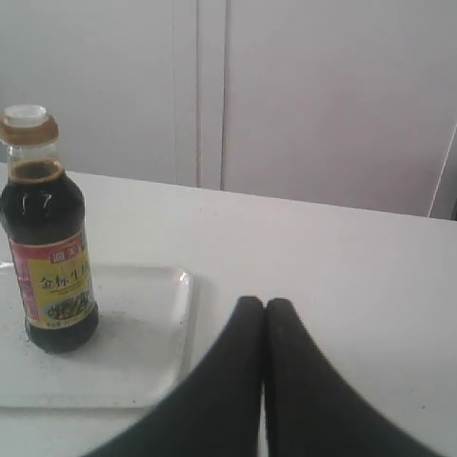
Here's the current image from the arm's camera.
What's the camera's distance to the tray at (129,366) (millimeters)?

452 millimeters

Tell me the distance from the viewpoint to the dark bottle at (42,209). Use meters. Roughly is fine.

0.38 meters

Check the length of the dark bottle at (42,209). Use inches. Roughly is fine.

9 inches

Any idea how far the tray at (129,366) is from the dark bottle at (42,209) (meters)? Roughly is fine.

0.17 meters

